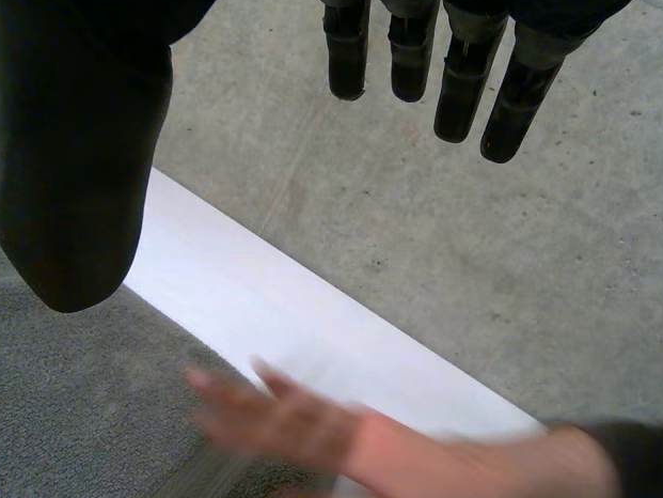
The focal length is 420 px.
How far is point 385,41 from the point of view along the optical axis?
0.634 m

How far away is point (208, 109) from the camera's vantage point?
2.453 feet

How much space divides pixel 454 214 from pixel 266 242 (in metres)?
0.326

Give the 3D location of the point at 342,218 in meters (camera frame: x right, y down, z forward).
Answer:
(0.018, -0.051, 0.708)

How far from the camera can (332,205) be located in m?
0.710

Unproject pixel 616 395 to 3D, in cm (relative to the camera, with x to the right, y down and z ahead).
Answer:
(42.6, 21.9, 62.6)

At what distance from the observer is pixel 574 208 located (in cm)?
59.7

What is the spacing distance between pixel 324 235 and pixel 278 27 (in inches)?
13.78

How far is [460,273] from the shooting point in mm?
664

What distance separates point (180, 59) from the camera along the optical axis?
74.6 cm

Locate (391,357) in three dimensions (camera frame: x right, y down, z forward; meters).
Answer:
(0.088, 0.159, 0.619)

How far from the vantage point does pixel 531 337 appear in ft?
2.131

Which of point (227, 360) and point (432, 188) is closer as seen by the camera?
point (227, 360)

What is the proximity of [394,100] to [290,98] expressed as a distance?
173mm

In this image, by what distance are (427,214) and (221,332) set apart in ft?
1.181

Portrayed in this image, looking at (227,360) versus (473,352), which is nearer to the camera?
(227,360)

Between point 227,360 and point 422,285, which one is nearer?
point 227,360

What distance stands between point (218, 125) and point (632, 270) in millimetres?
693

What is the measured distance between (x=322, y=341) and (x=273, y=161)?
328 mm

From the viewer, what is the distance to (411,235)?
26.69 inches

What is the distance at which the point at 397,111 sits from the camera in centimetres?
64.8
